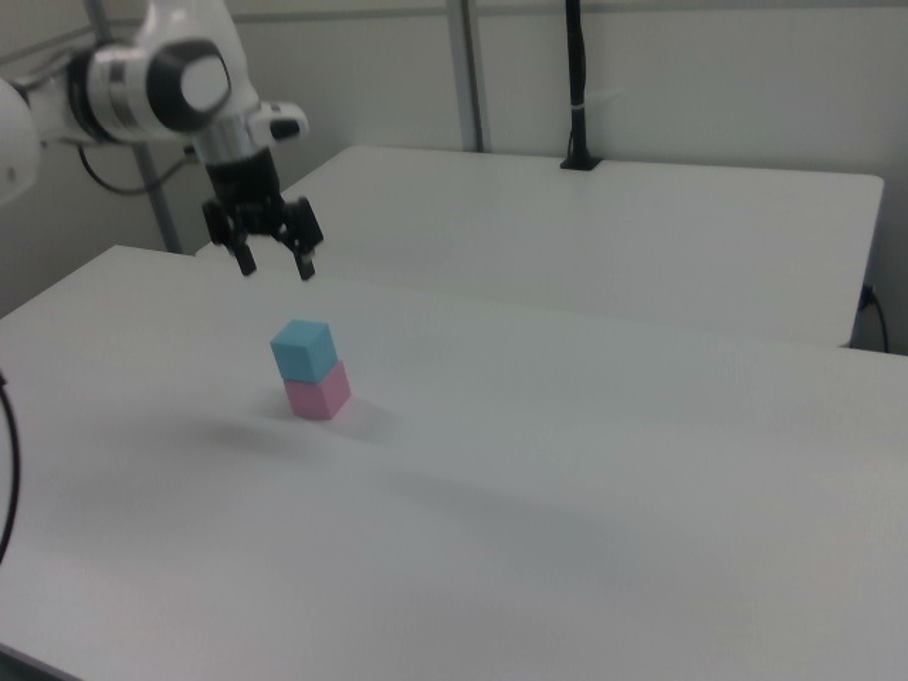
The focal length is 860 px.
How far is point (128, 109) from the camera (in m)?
0.83
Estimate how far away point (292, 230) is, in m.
1.03
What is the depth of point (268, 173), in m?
0.99
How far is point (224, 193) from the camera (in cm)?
98.3
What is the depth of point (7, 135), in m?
0.64
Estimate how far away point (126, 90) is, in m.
0.82
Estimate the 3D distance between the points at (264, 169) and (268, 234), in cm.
8.0
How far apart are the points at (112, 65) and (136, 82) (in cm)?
3.6
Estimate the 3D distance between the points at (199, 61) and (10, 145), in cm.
24.9
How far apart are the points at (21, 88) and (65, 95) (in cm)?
4.9
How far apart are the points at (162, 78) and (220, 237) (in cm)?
27.9
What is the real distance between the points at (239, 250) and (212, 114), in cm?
23.4
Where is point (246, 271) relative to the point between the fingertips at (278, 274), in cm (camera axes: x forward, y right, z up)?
1.0, -4.3, 0.4
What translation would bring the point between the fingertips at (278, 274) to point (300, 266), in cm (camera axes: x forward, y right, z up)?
-4.1, 3.4, 0.7
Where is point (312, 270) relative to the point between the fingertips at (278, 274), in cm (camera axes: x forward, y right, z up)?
-3.1, 4.8, 0.3
